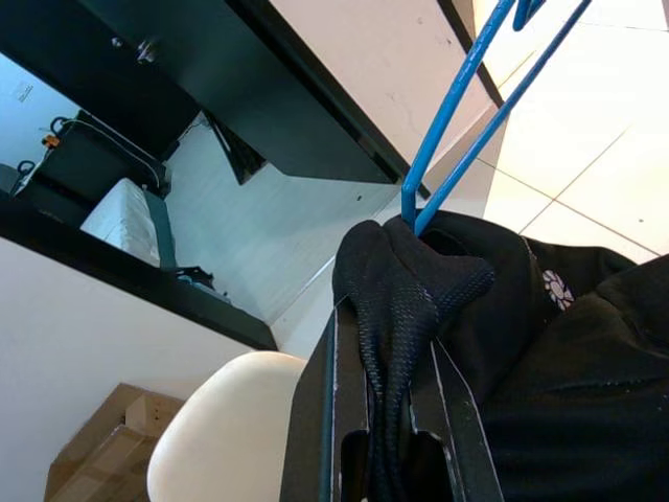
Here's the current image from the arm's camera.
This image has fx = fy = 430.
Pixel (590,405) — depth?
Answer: Seen from the camera, pixel (590,405) lies at a depth of 0.108m.
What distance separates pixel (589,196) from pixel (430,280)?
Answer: Measured in 3D, the distance from pixel (589,196) to pixel (430,280) is 1.253m.
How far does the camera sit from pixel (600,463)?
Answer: The range from the camera to pixel (600,463) is 0.101m.
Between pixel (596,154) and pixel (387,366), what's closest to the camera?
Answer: Of pixel (596,154) and pixel (387,366), nearest the camera position is pixel (387,366).
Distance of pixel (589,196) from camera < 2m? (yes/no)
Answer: Yes.
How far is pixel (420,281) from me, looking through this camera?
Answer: Along the camera's viewing axis, pixel (420,281) is 0.084m out.
